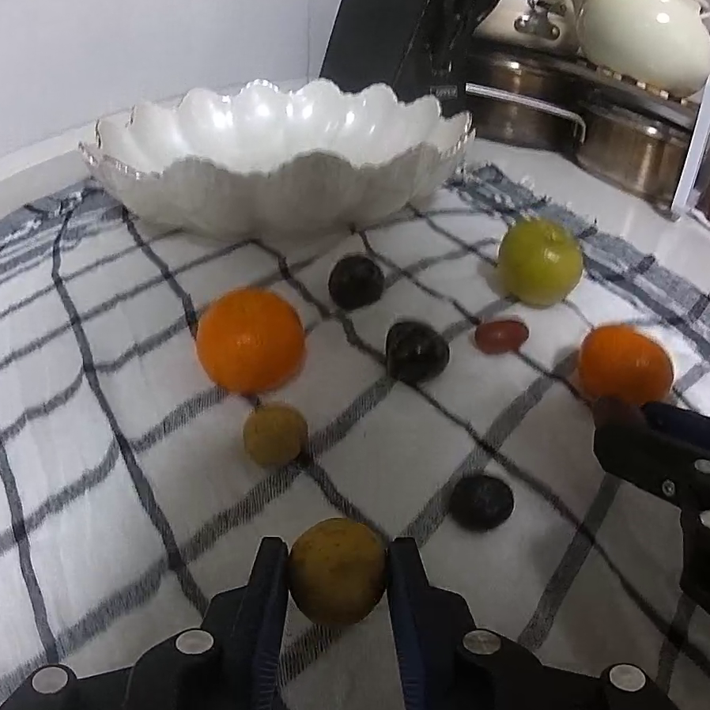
> To reach the orange fruit seen at x=252, y=341 in this image, which way should the white scalloped bowl seen at x=318, y=159 go vertically?
Down
> Is the orange fruit seen at x=252, y=341 more than 1.9 centimeters in width? (Y/N)
Y
> Express, in the camera's frame, the shift needed to bring the orange fruit seen at x=252, y=341 to the location of the green fruit seen at x=541, y=262: left/right, up/down, forward/back.
Right: 13.7 centimeters, up: 5.2 centimeters, forward: 4.3 centimeters
> Which way, left or right, should the green fruit seen at x=541, y=262 be dragged across the image to reach the white scalloped bowl seen at x=318, y=159?
Left
